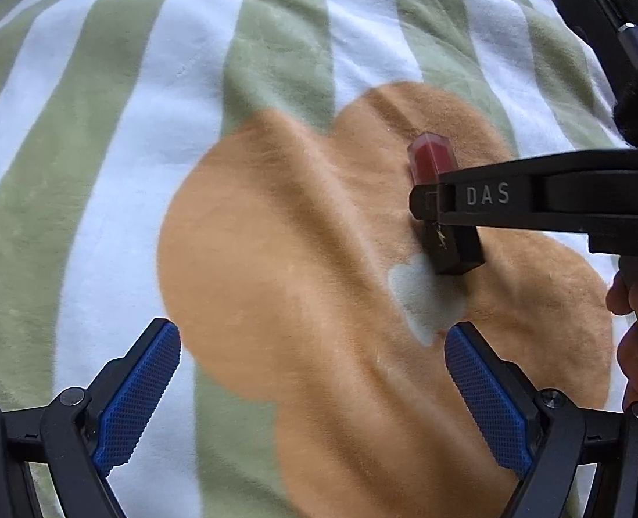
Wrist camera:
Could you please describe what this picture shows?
A gripper with blue textured pads is positioned over a soft striped fabric with a large flower design, while a black tool marked "DAS" holds a small red and black object.

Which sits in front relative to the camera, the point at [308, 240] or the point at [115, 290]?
point at [115, 290]

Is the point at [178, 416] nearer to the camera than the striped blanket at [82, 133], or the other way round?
point at [178, 416]

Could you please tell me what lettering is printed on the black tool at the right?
The letters "DAS"

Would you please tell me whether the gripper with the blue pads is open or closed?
The gripper with the blue pads is open.

